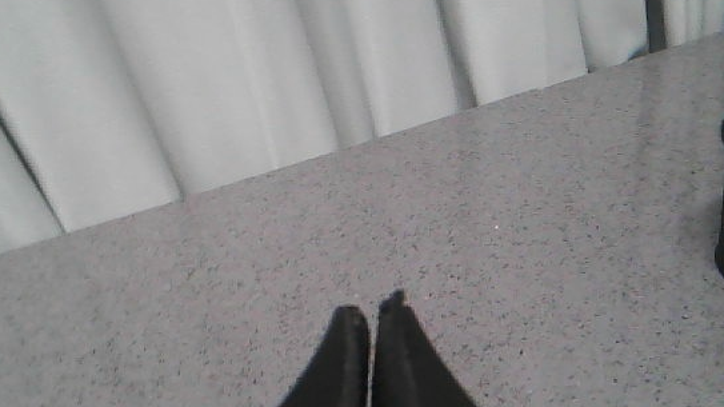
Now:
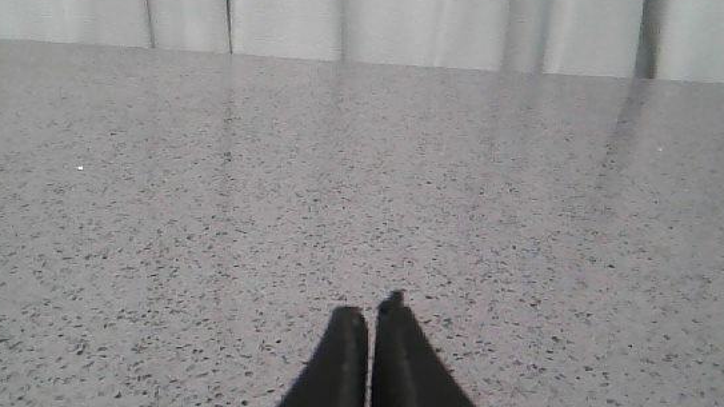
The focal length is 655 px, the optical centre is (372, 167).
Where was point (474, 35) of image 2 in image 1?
[300, 129]
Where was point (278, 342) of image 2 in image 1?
out of view
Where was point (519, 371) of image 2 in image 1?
out of view
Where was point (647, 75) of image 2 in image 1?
[471, 103]
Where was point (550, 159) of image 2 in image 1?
[403, 281]
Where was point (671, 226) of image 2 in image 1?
[520, 342]
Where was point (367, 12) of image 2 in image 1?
[188, 143]
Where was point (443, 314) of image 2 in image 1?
out of view
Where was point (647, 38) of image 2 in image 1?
[458, 68]
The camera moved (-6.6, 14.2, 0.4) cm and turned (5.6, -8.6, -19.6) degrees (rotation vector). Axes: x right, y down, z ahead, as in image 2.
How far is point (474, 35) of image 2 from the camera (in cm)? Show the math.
In image 1: (300, 129)
Lens distortion: small
Corrected for the turn = (300, 129) rotated by (-5.6, 8.6, 19.6) degrees = (403, 187)
Shift in y = 187 − 35 = 152 px
Pixels from centre = 187 − 167 = 20 px
Depth = (focal length × move down − pixels from centre × move ahead) / shift = (655 × 14.2 − 20 × 0.4) / 152 = (9301 − 8) / 152 = 9293 / 152 = 61.1 cm
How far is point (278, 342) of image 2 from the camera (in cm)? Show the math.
In image 1: out of view, so can't triangulate
Depth by eye ≈ 24.9 cm
